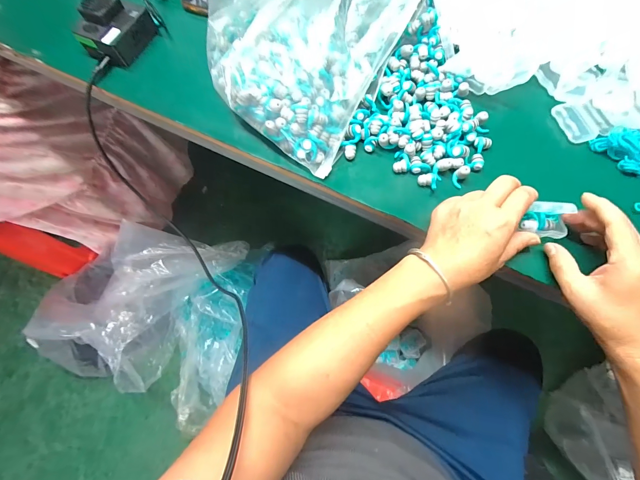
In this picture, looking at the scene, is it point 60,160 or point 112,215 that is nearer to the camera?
point 60,160

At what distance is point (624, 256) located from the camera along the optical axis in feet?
0.817

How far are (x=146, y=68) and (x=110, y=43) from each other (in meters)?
0.044

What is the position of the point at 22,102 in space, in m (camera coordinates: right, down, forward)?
(-0.558, -0.259, 0.596)

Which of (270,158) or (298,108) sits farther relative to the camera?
(270,158)

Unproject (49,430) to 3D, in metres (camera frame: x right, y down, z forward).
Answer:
(-0.852, 0.604, 1.010)

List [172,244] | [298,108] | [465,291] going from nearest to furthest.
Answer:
[298,108]
[465,291]
[172,244]

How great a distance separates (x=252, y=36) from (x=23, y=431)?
53.57 inches

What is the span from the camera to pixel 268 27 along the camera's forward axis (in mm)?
333

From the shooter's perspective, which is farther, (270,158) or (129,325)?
(129,325)

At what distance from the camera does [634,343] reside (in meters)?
0.247

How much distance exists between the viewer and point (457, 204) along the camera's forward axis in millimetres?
297

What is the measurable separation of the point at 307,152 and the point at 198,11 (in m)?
0.294

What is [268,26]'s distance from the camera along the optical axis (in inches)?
13.12

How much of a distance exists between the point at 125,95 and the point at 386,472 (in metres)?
0.516

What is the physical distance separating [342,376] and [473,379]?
268 millimetres

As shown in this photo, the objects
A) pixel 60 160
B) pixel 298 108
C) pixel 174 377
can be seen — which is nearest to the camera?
pixel 298 108

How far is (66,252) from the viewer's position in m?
0.908

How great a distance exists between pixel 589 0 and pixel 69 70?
0.689 meters

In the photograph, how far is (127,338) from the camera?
58.6 centimetres

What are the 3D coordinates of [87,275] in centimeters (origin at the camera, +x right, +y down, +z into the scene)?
(-63.5, 9.8, 86.8)

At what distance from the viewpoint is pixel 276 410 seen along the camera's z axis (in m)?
0.257

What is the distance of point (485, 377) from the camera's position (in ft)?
1.407
